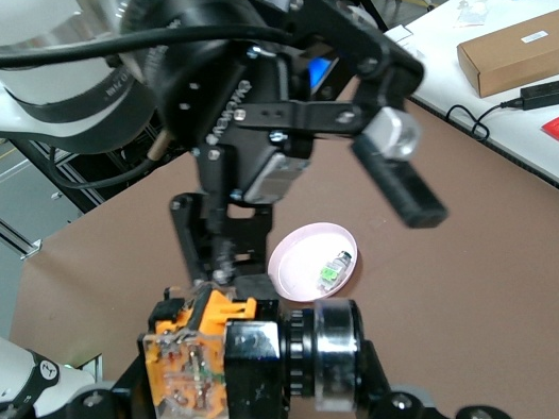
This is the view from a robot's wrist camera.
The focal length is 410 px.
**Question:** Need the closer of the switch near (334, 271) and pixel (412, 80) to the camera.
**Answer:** pixel (412, 80)

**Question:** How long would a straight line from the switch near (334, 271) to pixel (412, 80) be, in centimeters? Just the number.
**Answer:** 61.3

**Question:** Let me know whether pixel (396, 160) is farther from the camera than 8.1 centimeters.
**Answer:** Yes.

